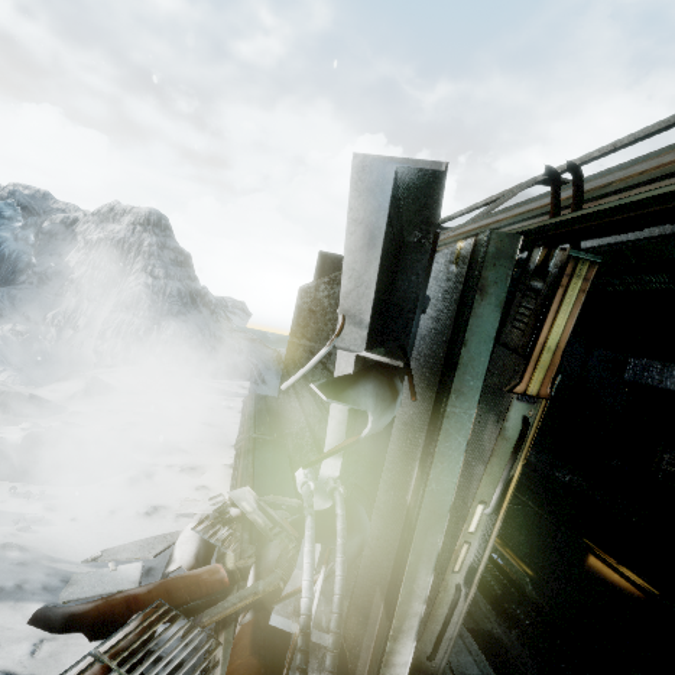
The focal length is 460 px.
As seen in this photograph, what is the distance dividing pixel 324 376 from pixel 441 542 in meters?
2.94

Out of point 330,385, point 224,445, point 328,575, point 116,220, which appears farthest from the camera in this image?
point 116,220

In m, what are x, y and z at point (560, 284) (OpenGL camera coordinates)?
(0.89, 0.20, -2.01)

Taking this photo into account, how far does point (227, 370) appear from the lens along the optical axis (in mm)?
13614

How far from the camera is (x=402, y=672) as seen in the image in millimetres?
2298

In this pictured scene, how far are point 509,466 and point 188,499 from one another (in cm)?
399

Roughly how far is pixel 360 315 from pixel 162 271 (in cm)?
1384

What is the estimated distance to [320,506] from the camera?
2330 millimetres

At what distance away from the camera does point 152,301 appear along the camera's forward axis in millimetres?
13460

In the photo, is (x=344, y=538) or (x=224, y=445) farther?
(x=224, y=445)

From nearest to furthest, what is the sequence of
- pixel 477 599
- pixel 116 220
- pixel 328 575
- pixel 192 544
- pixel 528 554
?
pixel 328 575
pixel 192 544
pixel 477 599
pixel 528 554
pixel 116 220

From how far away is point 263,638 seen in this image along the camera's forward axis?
264 centimetres

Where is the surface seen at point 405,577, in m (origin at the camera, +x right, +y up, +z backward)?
(0.33, -1.21, -2.27)

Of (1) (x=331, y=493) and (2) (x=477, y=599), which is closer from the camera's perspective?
(1) (x=331, y=493)

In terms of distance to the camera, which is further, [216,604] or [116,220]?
[116,220]

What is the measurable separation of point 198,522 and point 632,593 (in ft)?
18.1

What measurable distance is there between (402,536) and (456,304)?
1.24 m

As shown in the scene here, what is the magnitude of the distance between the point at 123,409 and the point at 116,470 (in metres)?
2.47

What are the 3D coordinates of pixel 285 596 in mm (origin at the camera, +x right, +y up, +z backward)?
(-233, -1148, -1942)

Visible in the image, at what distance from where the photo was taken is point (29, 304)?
12565 millimetres

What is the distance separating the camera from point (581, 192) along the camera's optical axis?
198 centimetres

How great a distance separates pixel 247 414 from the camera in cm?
903

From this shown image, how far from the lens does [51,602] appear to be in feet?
9.71
